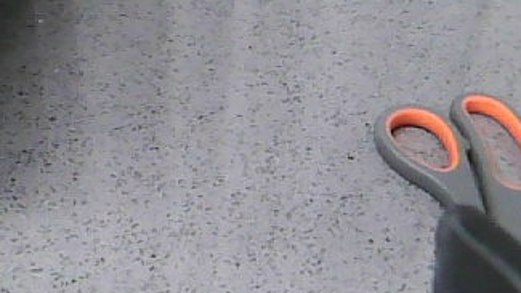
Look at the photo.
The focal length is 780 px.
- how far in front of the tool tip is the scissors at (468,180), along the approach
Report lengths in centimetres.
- About 21.2 centimetres
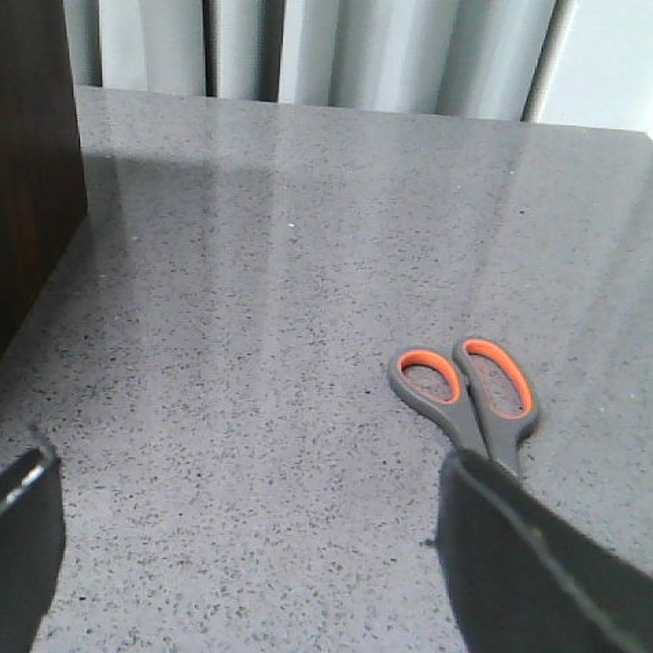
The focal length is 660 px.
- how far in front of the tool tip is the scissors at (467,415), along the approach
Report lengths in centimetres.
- About 20.9 centimetres
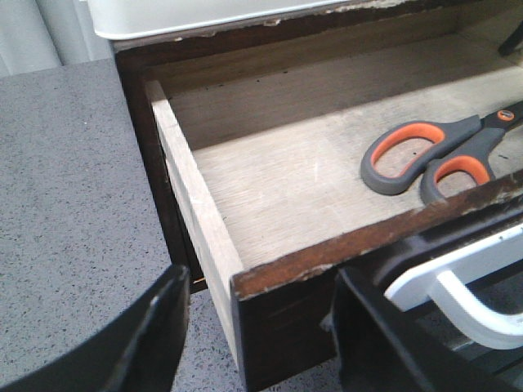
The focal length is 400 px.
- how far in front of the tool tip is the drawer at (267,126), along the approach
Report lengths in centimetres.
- About 18.0 centimetres
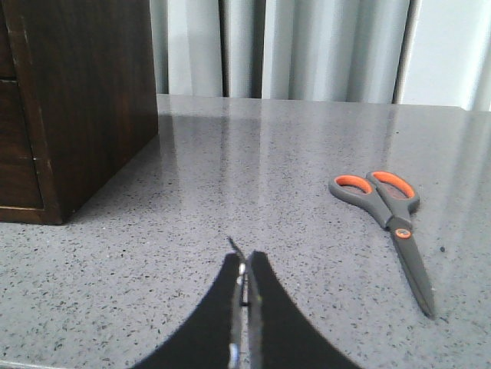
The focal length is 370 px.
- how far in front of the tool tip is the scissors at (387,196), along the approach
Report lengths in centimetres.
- About 21.5 centimetres
